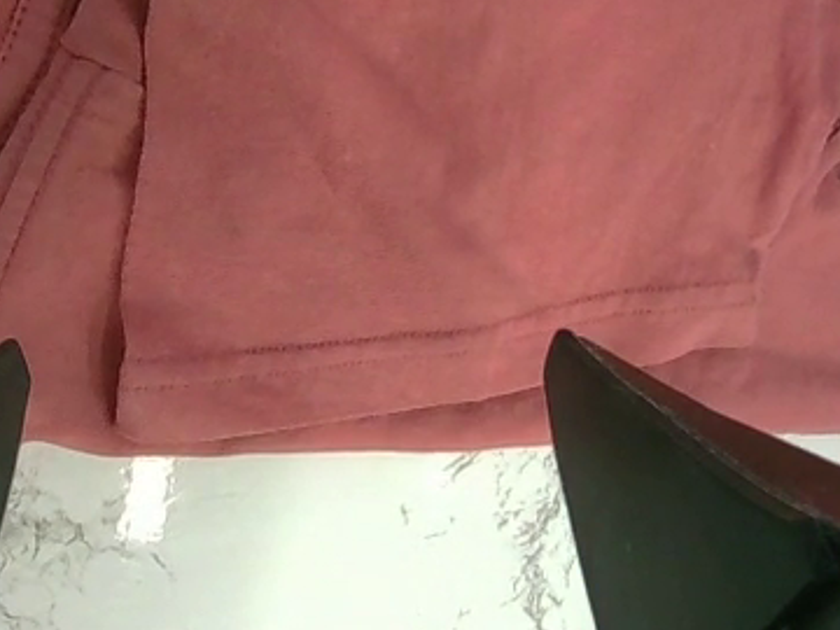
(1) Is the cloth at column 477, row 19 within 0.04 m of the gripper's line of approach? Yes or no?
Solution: no
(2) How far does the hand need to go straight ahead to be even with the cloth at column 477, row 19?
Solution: 10.9 cm
